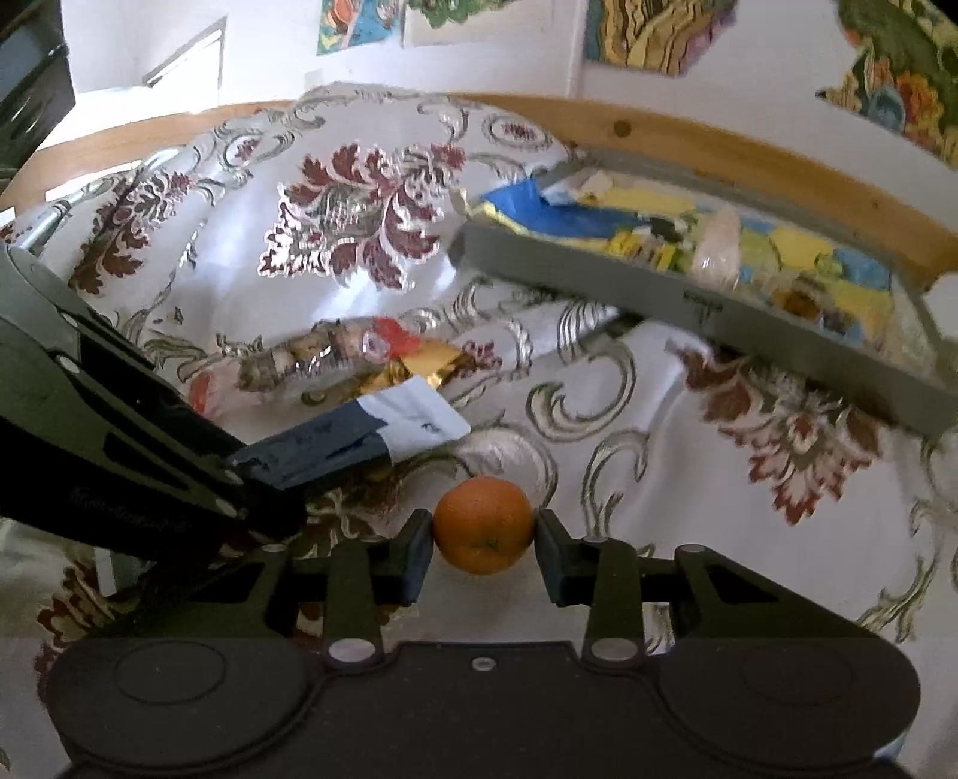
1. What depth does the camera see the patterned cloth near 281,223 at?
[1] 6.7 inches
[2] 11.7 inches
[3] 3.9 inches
2
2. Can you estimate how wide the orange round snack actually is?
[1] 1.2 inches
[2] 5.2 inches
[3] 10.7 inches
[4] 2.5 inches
1
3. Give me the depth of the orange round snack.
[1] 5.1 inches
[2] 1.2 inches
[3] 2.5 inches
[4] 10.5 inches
1
